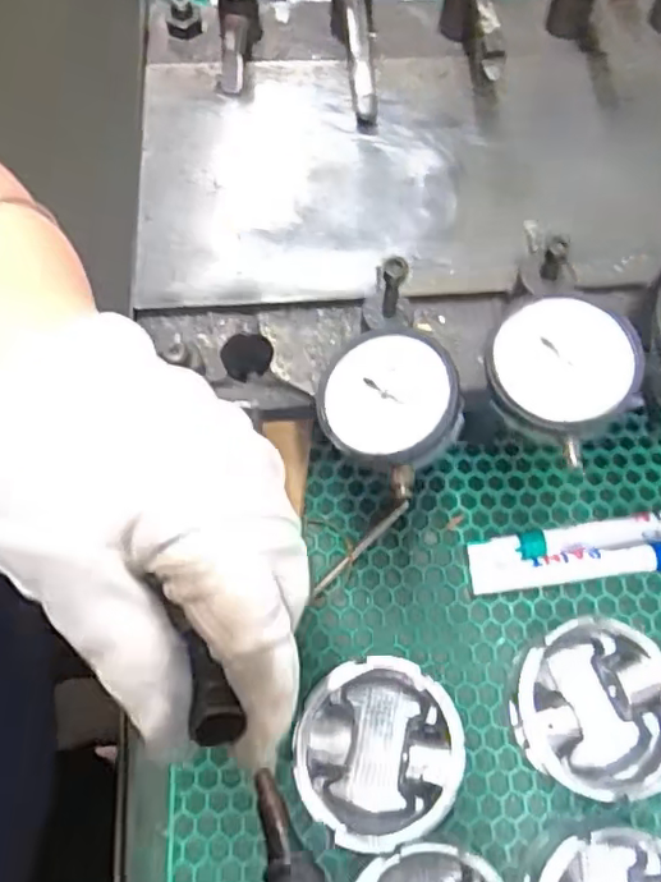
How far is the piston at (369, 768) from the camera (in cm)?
35.9
